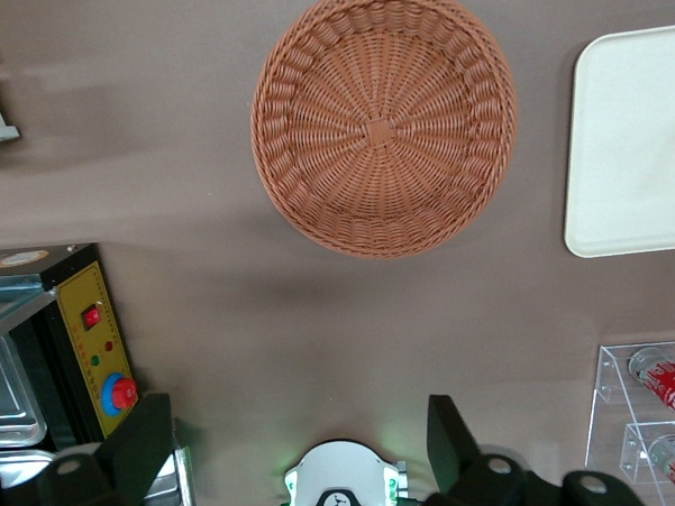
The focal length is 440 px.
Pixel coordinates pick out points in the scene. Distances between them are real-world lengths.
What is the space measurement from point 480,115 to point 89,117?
47.5 centimetres

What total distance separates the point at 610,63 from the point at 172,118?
1.711 ft

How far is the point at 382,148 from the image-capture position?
53.2 cm

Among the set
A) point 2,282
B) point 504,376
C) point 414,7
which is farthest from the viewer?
point 504,376

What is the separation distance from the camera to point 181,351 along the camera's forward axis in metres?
0.652

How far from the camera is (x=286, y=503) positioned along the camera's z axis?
0.746 metres

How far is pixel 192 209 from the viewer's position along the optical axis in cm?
57.7

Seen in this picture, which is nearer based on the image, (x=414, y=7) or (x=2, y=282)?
(x=414, y=7)

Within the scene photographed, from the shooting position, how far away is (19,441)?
0.573m

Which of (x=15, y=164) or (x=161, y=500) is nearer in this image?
(x=15, y=164)

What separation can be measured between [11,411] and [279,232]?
1.406 ft

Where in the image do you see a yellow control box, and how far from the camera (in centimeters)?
[91,345], 57.5 centimeters

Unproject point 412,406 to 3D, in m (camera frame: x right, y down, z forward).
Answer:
(0.117, 0.240, 0.673)

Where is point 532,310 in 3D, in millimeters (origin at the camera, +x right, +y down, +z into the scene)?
(275, 81, 612)

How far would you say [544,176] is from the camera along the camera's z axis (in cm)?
54.9

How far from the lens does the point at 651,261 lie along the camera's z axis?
583mm

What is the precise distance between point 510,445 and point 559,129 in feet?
1.607

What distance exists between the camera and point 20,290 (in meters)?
0.496
